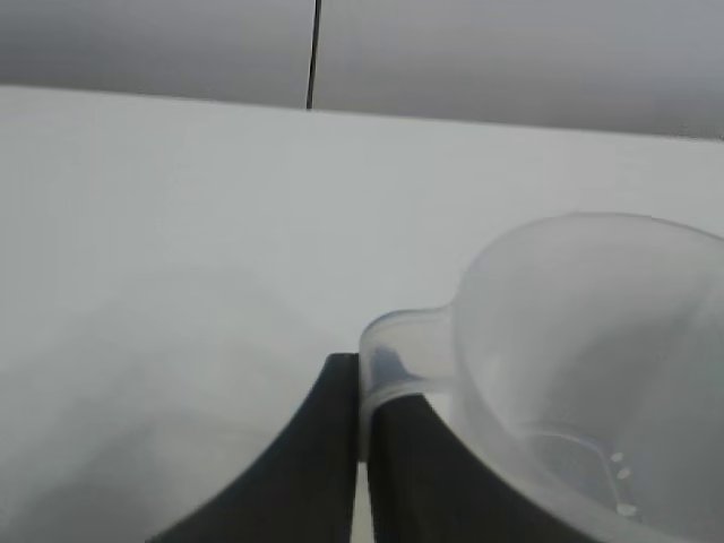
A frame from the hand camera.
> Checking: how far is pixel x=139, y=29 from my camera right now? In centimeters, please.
42.0 cm or so.
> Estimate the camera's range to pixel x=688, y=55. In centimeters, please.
Around 46.3 cm.
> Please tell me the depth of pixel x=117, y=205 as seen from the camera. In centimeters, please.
Approximately 28.1 cm.
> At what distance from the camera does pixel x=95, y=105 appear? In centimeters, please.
Maybe 33.6 cm.
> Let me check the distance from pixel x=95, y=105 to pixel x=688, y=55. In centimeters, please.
43.2 cm
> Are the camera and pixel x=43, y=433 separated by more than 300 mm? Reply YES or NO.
NO
